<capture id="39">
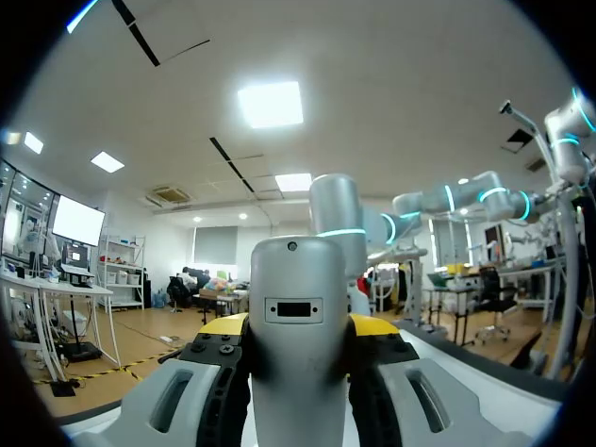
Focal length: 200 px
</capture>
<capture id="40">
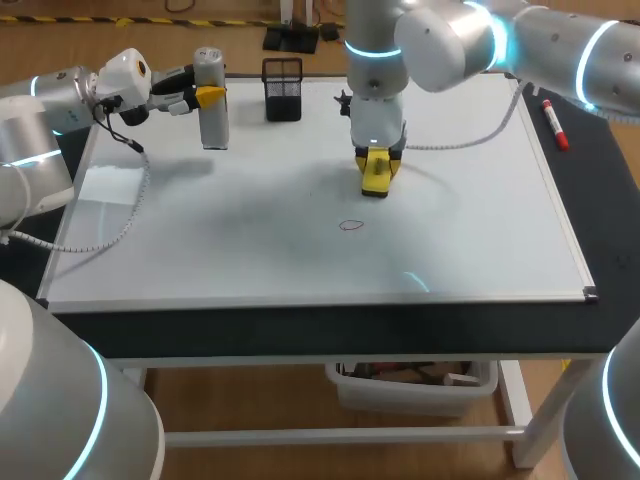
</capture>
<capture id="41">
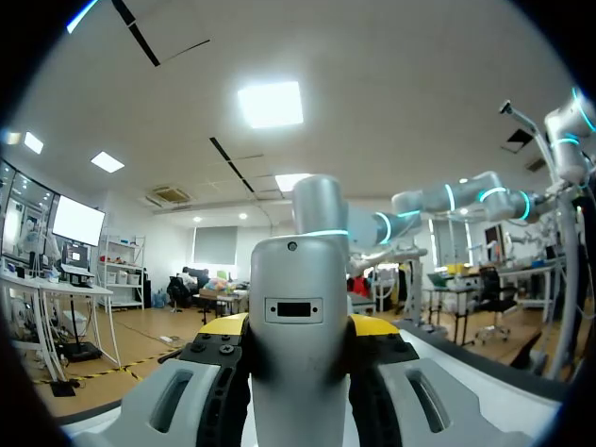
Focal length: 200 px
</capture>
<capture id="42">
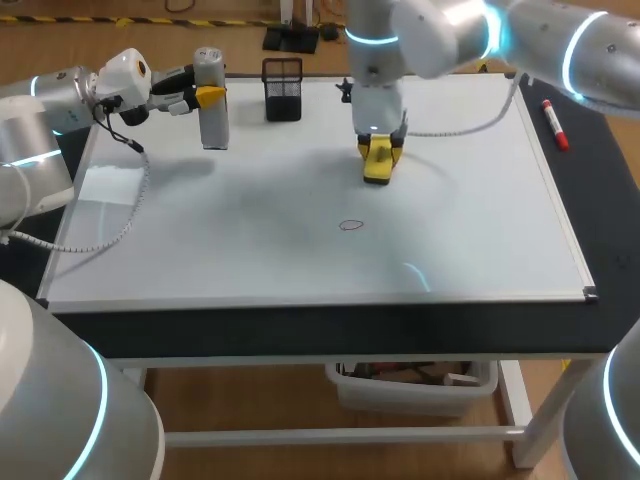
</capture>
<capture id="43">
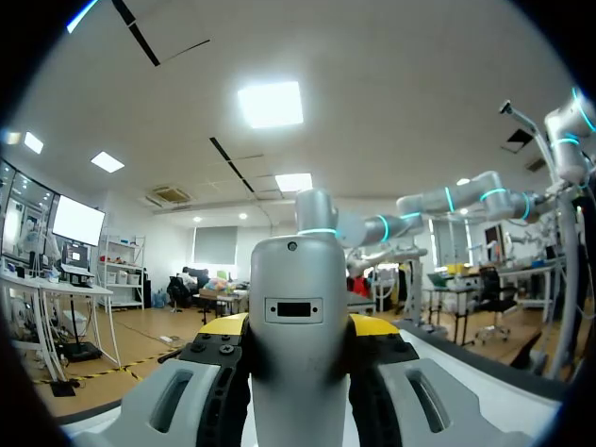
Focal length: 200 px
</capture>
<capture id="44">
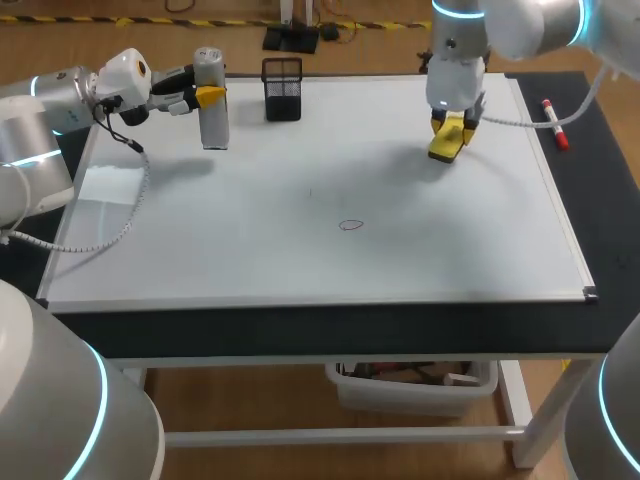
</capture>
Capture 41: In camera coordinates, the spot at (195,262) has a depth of 5.4m.
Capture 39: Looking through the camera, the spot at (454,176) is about 3.0m away.
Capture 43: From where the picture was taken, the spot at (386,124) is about 2.1m away.
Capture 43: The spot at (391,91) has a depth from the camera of 1.5m.
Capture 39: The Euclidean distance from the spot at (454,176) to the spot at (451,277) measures 2.3m.
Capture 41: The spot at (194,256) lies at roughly 5.4m from the camera.
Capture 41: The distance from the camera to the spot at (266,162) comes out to 2.9m.
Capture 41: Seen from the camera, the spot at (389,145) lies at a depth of 2.4m.
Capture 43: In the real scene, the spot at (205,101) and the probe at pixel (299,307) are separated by 2.3m, point to point.
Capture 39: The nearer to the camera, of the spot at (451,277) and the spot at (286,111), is the spot at (286,111).
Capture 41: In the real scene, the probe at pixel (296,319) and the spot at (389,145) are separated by 2.9m, point to point.
